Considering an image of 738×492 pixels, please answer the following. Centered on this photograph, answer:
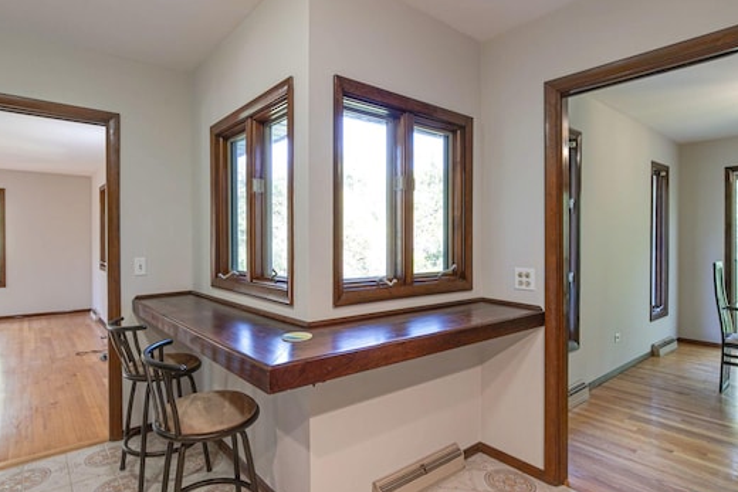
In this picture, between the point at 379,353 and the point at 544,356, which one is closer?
the point at 379,353

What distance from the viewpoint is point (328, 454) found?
1.82m

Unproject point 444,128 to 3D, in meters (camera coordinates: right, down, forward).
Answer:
(0.44, -0.69, 2.47)

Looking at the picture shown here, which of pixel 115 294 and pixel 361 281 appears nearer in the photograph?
pixel 361 281

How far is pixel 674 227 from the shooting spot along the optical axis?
5.39 meters

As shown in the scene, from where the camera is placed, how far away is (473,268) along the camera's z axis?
8.37ft

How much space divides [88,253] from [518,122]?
295 inches

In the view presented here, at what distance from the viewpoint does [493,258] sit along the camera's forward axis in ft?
8.33

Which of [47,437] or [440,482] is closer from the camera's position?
[440,482]

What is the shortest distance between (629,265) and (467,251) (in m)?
2.56

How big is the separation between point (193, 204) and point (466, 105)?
6.41ft

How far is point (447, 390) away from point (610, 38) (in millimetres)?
1952

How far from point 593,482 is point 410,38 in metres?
2.54

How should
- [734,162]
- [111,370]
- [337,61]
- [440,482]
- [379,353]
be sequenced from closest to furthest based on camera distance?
[379,353] < [337,61] < [440,482] < [111,370] < [734,162]

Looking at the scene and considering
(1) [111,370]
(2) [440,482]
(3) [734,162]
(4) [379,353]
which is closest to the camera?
(4) [379,353]

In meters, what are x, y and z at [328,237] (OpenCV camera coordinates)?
(-0.18, -0.04, 1.86)

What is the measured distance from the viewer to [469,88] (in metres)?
2.53

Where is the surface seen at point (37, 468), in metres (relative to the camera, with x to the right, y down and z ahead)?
(-1.87, 1.25, 2.26)

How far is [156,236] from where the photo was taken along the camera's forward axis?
2.79 meters

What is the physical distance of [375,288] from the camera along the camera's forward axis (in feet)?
6.84

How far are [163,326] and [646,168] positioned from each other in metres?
4.83

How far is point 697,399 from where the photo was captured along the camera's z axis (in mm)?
3519

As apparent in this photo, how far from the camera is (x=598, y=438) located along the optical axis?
2.82 metres
